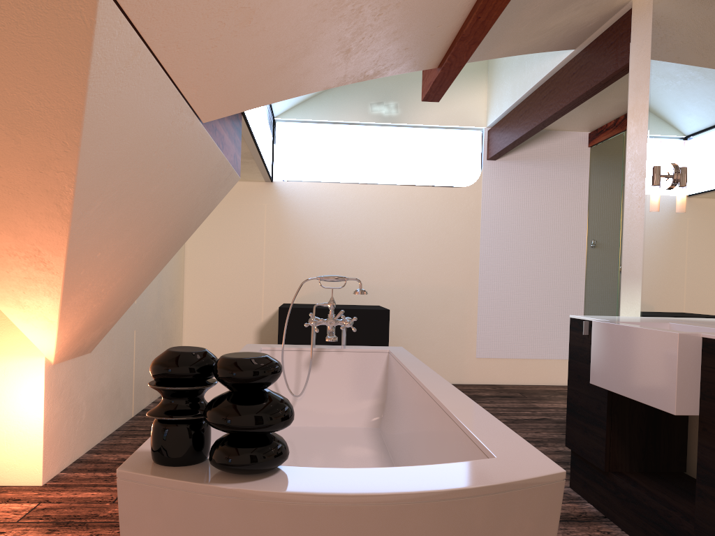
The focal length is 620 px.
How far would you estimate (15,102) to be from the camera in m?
1.46

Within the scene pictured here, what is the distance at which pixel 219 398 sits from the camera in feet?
3.49

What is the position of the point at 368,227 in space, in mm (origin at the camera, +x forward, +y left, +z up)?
(5962, -104, 632)

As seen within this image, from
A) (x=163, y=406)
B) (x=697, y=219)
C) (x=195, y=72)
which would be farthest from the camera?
(x=697, y=219)

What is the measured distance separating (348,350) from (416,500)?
2054 millimetres

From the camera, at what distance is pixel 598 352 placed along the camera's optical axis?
2549 millimetres

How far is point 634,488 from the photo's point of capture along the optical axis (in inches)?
96.5

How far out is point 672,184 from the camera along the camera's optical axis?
2.81 metres

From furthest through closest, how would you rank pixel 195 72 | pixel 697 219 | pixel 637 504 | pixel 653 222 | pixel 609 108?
1. pixel 609 108
2. pixel 653 222
3. pixel 697 219
4. pixel 637 504
5. pixel 195 72

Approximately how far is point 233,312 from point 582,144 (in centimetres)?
379

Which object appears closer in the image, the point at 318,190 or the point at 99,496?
the point at 99,496

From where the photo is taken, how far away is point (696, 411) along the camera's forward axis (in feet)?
6.59

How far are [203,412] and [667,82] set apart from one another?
279 centimetres

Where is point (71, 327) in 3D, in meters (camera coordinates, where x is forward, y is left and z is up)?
(2.74, 1.27, -0.16)

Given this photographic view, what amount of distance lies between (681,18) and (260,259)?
4005mm

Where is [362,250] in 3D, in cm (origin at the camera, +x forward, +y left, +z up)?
(596, -4, 41)

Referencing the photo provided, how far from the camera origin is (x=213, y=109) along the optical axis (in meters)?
2.19

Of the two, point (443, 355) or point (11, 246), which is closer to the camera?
point (11, 246)

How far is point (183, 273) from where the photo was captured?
19.0 feet

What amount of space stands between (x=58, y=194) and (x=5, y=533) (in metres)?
1.42

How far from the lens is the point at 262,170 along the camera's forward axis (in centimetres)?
527

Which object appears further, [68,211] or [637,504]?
[637,504]

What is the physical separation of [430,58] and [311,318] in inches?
53.0
